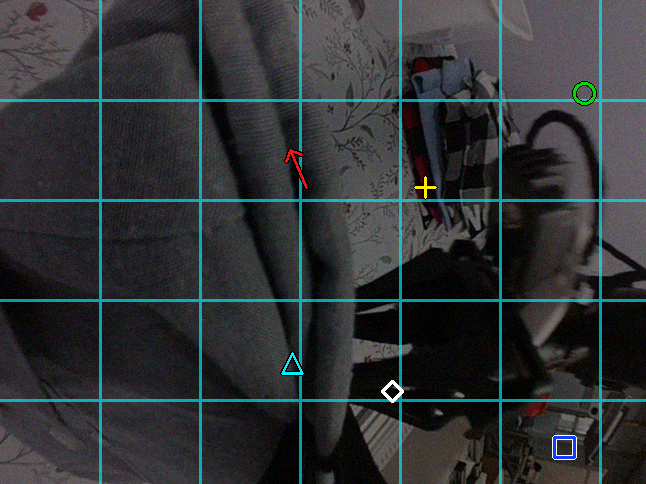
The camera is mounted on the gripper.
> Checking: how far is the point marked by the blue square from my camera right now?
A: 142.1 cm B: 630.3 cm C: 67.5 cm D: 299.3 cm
D
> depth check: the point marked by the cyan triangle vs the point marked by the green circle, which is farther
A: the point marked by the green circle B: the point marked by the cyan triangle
A
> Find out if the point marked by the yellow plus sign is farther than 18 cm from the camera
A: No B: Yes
B
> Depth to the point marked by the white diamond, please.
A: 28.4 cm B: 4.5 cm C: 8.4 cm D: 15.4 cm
D
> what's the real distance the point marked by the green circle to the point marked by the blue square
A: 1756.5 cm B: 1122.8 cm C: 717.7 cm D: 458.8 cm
D
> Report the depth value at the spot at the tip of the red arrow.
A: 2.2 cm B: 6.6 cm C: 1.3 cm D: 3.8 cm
B
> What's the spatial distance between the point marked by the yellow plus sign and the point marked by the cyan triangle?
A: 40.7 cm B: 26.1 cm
A
